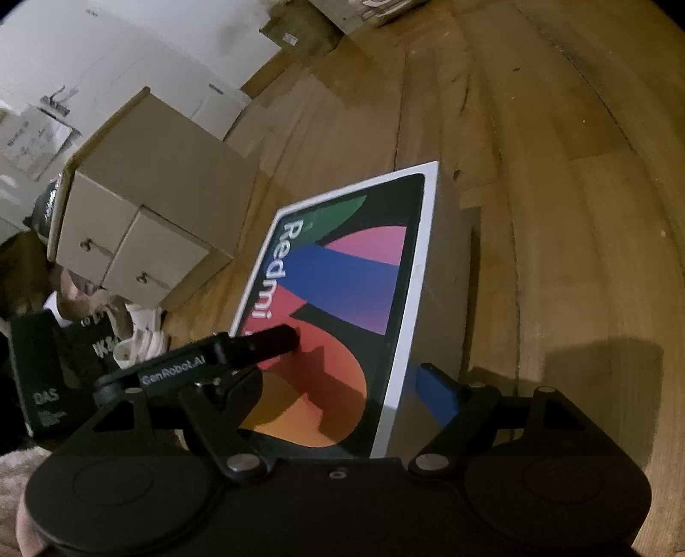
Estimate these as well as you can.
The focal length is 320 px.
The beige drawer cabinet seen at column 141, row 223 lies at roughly 457 millimetres from the camera.
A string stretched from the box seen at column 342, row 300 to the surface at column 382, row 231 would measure 47 millimetres.
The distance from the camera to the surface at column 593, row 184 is 171 millimetres.
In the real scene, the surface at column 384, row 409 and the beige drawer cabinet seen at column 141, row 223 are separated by 505 millimetres, point to point.
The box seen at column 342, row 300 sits 180 millimetres from the camera.
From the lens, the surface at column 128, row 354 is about 619 millimetres away.
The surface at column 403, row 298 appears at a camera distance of 155 millimetres.
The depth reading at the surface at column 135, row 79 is 1068 millimetres.
